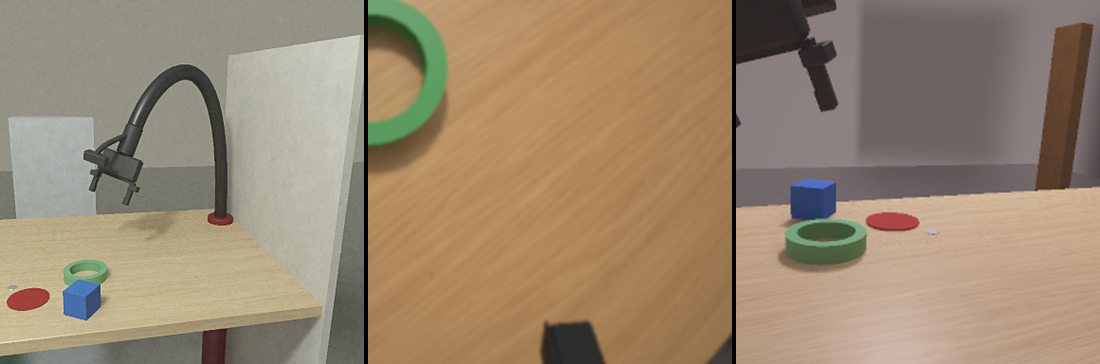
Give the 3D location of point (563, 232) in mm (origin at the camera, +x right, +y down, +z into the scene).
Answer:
(12, 42, 317)

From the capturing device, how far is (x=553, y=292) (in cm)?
31.7

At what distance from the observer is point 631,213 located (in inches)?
13.68

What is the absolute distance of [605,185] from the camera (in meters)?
0.33

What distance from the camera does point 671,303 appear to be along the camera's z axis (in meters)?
0.38

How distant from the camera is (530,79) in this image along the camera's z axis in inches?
11.65

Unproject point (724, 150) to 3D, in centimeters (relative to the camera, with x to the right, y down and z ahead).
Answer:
(20.1, -3.6, 40.4)

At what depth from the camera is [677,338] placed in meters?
0.39

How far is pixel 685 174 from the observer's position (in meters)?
0.38

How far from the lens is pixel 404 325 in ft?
0.86

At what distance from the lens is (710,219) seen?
399 millimetres
